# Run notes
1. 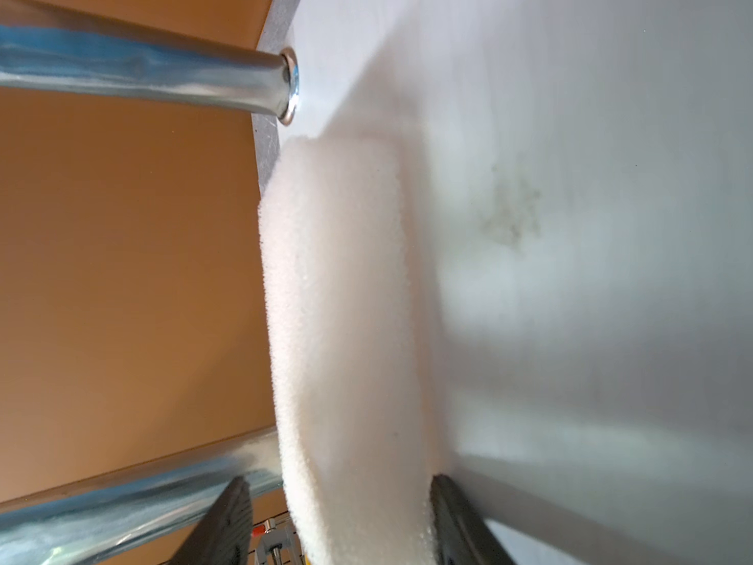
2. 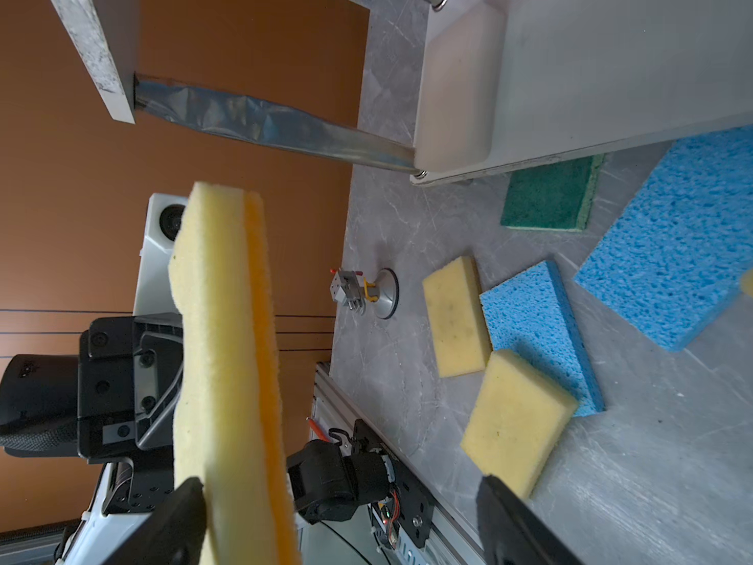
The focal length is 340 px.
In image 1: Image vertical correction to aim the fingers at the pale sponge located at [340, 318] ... up
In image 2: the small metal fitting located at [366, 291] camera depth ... 51 cm
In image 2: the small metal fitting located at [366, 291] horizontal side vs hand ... right
